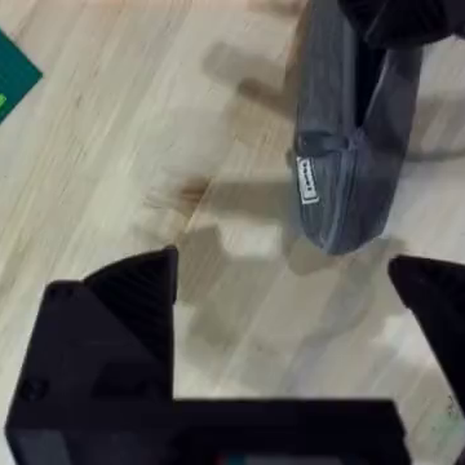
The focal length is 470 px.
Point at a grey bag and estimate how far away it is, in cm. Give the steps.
Position in the image: (358, 85)
Edge pixels: (296, 123), (409, 134)
Size in the image = √((409 - 296)² + (134 - 123)²) = 114 px
Actual size ≈ 8.0 cm
Distance from the camera = focal length · actual size / size in the image = 470 · 8.0 / 114 = 33.0 cm
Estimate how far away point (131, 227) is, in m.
0.43
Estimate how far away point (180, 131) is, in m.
0.42
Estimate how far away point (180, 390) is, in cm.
42.5
